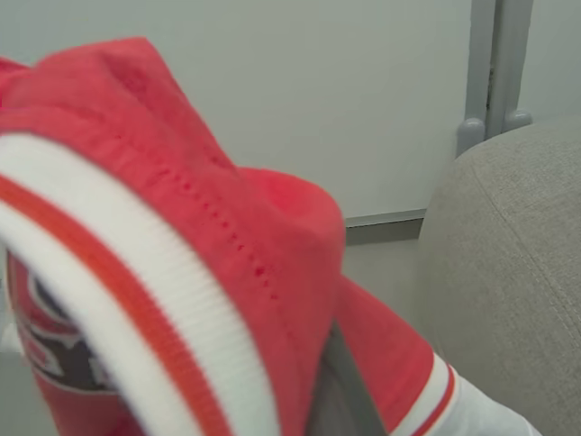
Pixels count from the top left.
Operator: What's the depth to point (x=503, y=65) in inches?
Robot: Point (x=503, y=65) sits about 24.5 in away.
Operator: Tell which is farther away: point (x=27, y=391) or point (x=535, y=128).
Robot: Point (x=27, y=391) sits farther back.
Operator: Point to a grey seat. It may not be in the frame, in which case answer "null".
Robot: (x=540, y=311)
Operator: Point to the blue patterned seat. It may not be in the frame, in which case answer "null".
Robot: null
